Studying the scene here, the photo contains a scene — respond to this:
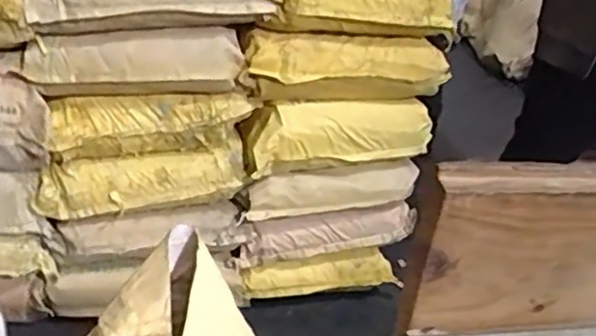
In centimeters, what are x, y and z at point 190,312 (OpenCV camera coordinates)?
(-7.6, 10.2, 44.8)

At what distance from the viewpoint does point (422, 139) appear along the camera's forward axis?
1433 millimetres

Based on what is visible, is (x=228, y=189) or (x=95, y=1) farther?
(x=228, y=189)

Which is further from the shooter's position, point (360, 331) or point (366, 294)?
point (366, 294)

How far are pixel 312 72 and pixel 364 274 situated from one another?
0.534 m

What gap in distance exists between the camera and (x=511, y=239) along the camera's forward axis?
32.7 cm

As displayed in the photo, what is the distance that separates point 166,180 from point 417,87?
21.67 inches

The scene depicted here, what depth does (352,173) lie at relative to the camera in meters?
1.412

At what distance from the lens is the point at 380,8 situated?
4.049 feet

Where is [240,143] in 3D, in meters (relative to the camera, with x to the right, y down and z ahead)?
(-0.122, -0.052, 1.344)

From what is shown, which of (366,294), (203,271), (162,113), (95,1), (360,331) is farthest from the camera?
(366,294)

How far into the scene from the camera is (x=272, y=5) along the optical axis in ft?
3.867

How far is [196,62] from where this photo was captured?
1215 mm

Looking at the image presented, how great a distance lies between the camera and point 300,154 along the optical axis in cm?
130.2

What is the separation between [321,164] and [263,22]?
32.6cm

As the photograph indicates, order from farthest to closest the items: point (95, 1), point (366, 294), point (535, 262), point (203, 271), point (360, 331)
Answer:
1. point (366, 294)
2. point (360, 331)
3. point (95, 1)
4. point (203, 271)
5. point (535, 262)

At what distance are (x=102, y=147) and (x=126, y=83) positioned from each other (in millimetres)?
147

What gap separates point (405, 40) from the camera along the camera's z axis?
1.293 metres

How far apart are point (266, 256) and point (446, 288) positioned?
1.080 metres

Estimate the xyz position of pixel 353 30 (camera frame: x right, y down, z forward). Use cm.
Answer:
(10.9, -27.1, 125.0)

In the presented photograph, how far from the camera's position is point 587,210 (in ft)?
1.063

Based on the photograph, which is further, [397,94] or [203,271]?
[397,94]

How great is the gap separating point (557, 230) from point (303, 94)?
38.91 inches
